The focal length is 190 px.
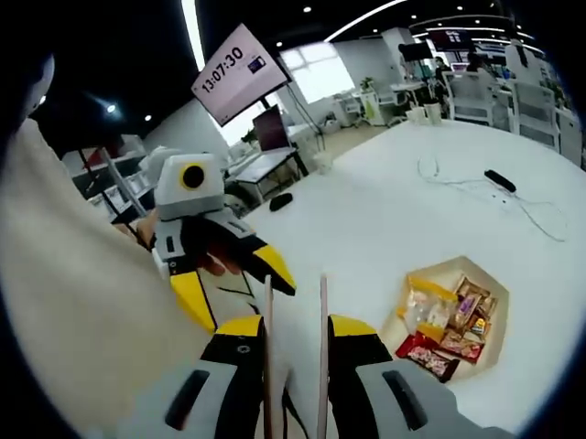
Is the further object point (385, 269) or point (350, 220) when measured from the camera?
point (350, 220)

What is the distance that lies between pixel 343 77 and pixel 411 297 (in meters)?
5.371

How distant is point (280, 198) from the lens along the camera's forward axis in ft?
2.420

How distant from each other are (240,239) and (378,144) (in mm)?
844

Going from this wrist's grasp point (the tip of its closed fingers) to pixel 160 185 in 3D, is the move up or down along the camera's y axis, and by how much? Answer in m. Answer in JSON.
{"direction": "up", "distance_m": 0.096}

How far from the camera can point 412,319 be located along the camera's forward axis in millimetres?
220

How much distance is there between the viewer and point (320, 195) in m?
0.654

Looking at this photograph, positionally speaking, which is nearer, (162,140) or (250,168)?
(250,168)

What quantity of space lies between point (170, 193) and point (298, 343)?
30.5 cm

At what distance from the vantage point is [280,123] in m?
0.822

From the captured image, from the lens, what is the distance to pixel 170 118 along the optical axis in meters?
3.222

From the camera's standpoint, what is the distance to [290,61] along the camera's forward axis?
11.231 ft

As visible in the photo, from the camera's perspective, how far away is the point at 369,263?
35.9 cm

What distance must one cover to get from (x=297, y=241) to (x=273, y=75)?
65.3 cm

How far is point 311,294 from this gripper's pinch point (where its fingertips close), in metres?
0.258

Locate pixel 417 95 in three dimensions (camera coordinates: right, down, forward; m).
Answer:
(2.201, -2.394, 2.402)

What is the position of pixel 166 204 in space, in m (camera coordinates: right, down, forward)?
(-0.125, -0.022, 0.156)

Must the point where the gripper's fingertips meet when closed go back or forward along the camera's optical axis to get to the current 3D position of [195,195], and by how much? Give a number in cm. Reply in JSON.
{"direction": "forward", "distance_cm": 4.5}

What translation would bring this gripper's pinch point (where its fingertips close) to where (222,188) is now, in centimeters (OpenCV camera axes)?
(-9.0, -9.6, 6.9)

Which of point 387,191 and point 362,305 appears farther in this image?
point 387,191

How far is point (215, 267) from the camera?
0.209 m

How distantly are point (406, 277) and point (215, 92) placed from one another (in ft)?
3.647

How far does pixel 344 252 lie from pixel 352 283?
0.280 feet

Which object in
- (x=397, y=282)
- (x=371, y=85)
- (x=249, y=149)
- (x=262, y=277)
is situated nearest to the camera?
(x=262, y=277)

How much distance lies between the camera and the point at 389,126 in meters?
3.051

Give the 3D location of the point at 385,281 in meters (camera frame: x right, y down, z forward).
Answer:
(0.160, 0.098, 0.314)

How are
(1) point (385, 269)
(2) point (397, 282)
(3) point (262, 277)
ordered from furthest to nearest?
(1) point (385, 269), (2) point (397, 282), (3) point (262, 277)
